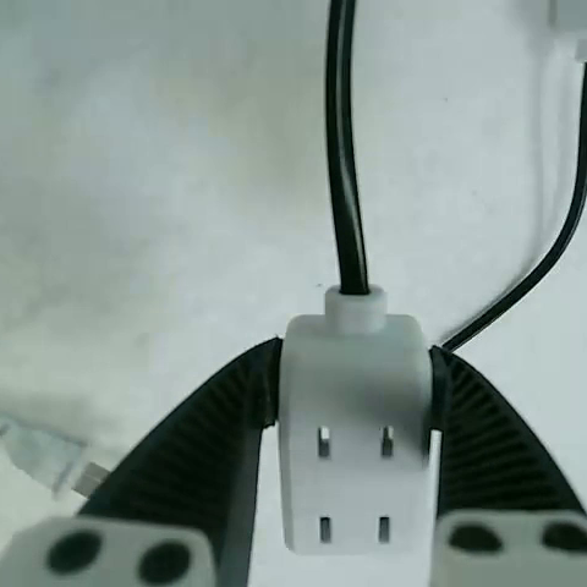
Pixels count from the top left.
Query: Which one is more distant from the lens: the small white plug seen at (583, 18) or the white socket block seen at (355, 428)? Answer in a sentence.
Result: When the small white plug seen at (583, 18) and the white socket block seen at (355, 428) are compared by camera distance, the farther is the small white plug.
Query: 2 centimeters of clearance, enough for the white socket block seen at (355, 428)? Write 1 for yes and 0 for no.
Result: 0
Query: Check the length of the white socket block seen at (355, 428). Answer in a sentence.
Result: In real life, the white socket block seen at (355, 428) is about 5.9 centimeters long.
